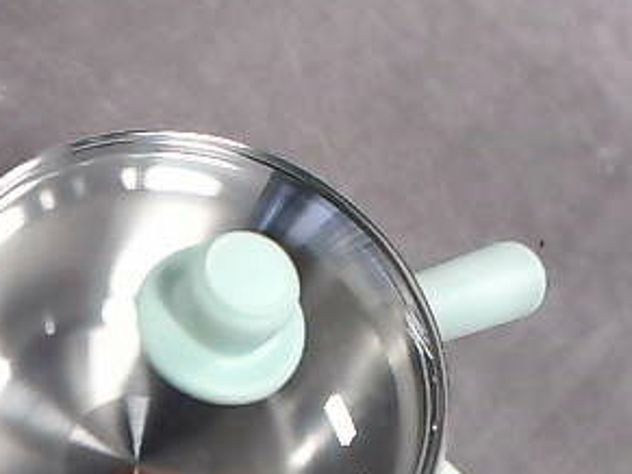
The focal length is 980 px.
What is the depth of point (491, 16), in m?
0.672
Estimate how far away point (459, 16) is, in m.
0.660
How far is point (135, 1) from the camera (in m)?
0.563
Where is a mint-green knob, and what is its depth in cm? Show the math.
Position in the image: (222, 316)
Opposite edges: (209, 242), (236, 405)
Apparent span = √((236 - 209)² + (405 - 242)²) = 165 px
Real span ≈ 4.5 cm
Depth = focal length × real span / apparent span = 980 × 4.5 / 165 = 26.7 cm
